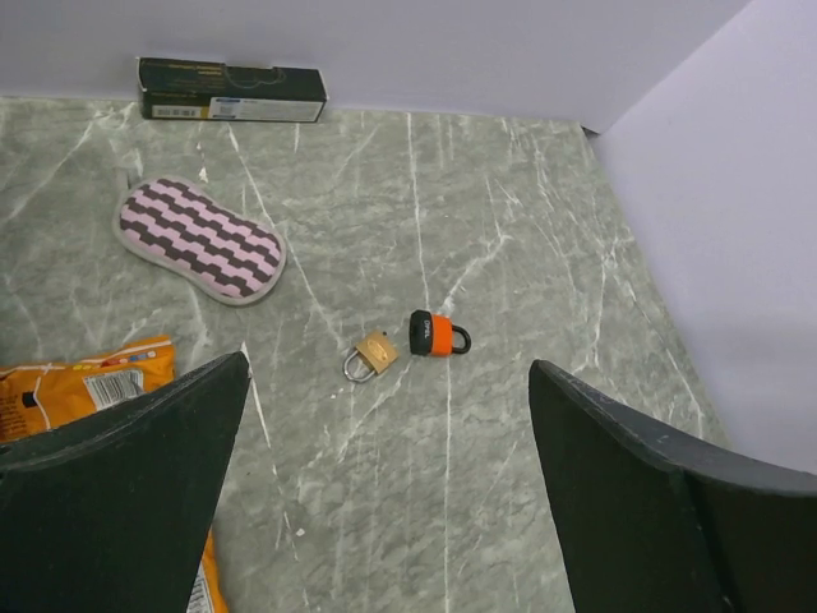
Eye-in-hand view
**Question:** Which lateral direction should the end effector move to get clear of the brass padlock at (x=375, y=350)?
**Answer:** right

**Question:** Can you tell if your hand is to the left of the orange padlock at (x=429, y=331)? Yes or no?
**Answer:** Yes

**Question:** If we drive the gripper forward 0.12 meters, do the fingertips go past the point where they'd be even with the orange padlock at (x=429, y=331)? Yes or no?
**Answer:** No

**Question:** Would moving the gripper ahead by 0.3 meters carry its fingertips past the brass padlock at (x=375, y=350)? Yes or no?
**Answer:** Yes

